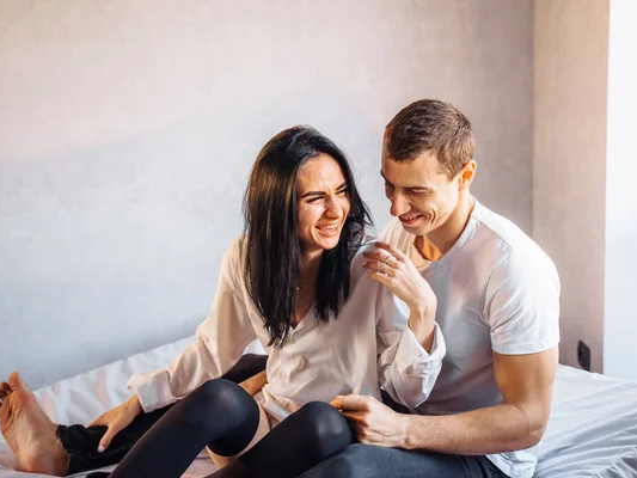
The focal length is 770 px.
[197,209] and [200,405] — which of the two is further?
[197,209]

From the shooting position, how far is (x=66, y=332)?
7.56 feet

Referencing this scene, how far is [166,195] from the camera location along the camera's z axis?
7.81ft

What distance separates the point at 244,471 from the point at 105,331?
1.19 m

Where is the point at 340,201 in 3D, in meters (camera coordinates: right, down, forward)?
(0.04, -0.07, 1.39)

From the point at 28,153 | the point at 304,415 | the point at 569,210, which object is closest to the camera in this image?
the point at 304,415

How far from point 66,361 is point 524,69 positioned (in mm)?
1900

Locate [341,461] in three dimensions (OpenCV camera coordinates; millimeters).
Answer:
(36, 355, 1221)

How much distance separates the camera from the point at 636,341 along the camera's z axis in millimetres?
2405

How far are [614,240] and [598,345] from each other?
348 millimetres

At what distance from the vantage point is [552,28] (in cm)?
267

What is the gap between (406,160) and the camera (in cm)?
137

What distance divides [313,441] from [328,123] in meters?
1.53

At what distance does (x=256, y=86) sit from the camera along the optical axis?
245cm

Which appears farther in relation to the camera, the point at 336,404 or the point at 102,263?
the point at 102,263

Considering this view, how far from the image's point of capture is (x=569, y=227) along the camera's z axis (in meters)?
2.62

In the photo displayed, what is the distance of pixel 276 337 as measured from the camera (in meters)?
1.51

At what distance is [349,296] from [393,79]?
4.62ft

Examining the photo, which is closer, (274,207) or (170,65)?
(274,207)

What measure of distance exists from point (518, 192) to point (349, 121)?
2.49ft

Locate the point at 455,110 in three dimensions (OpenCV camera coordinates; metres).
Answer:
(0.26, -0.24, 1.42)

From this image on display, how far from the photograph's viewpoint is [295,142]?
4.56ft

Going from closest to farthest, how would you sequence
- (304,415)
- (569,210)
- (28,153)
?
1. (304,415)
2. (28,153)
3. (569,210)
